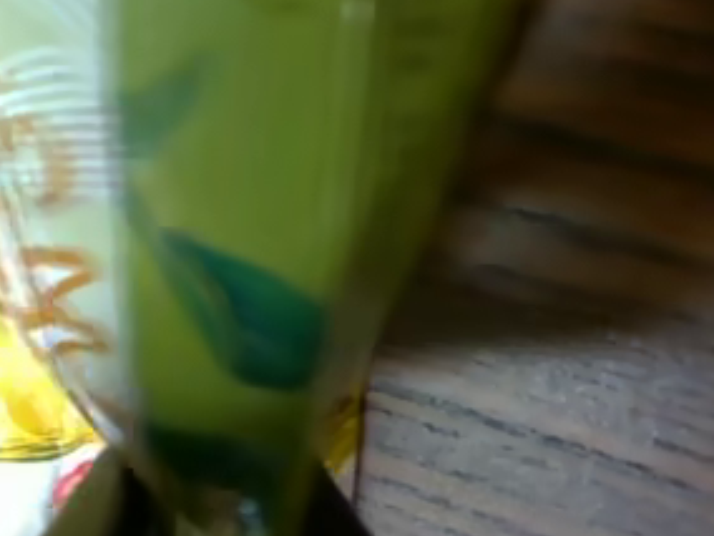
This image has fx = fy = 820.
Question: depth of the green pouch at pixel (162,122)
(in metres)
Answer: 0.055m, roughly.

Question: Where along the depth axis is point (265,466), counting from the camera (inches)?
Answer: Somewhere near 2.9in.

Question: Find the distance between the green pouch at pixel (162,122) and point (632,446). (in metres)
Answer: Around 0.073m, point to point.

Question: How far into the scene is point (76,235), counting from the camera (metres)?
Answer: 0.061m, roughly.

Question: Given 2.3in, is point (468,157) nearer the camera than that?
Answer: no

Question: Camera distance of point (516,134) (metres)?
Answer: Somewhere near 0.088m.

